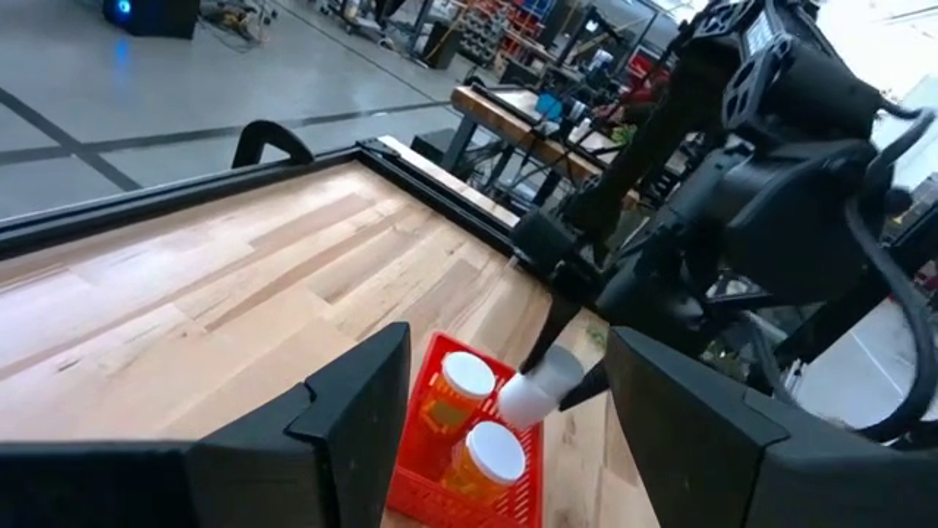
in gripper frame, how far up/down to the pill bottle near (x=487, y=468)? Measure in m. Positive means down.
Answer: +0.177
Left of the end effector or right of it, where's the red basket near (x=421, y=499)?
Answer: left
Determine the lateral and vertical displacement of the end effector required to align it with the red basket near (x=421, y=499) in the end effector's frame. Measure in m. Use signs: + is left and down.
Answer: +0.044, +0.198
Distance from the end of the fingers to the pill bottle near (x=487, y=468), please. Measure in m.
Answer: 0.234
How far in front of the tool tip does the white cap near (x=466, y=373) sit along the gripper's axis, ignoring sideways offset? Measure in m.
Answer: 0.237
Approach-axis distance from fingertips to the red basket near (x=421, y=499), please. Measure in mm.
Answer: 148
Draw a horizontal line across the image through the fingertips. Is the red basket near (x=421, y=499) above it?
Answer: no
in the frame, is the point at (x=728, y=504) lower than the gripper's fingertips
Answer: yes
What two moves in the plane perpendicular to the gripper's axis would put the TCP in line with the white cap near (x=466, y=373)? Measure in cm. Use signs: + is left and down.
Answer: +1.5, +15.6
